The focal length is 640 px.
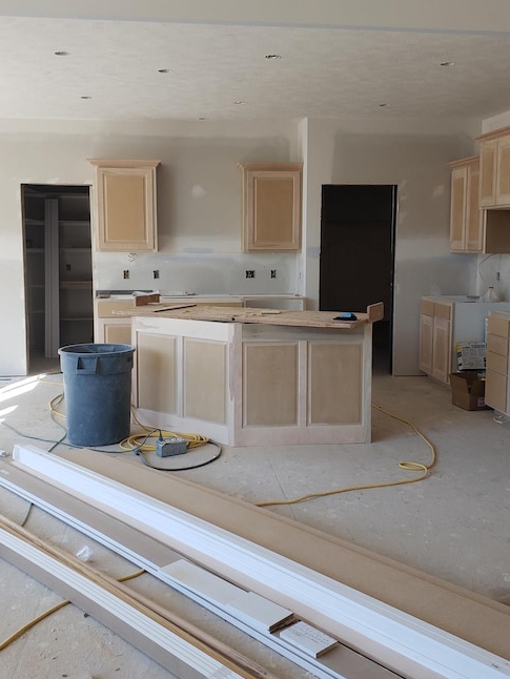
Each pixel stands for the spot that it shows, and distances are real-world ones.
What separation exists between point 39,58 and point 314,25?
6.91 feet

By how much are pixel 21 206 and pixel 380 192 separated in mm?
4594

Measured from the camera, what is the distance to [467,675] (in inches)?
81.3

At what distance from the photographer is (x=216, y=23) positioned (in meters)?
3.79

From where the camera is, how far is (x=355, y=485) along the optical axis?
4013 mm

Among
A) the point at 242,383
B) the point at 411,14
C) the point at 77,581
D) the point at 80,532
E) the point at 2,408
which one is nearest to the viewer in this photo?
the point at 77,581

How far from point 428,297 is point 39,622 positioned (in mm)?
5439

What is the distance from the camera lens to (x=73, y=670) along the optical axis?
2295mm

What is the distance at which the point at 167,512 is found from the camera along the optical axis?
3.16m

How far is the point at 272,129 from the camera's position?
7143mm

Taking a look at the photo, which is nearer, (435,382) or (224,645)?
(224,645)

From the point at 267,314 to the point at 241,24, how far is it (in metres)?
2.00

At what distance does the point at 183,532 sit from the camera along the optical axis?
9.93 ft

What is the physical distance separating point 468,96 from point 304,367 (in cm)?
307

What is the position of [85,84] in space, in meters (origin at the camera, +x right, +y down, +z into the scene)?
(-1.46, -2.20, 5.42)

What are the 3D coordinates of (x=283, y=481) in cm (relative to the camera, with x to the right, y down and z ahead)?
(18, 89, 405)

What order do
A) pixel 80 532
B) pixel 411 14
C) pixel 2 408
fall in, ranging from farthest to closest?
1. pixel 2 408
2. pixel 411 14
3. pixel 80 532

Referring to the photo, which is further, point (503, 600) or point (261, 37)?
point (261, 37)

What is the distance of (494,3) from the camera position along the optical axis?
12.7ft

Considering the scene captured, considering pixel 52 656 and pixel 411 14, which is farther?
pixel 411 14

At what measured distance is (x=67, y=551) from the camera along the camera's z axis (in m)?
3.09

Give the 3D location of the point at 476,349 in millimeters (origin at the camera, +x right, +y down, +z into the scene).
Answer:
(2161, 94, 6194)

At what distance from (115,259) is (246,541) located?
4984 millimetres
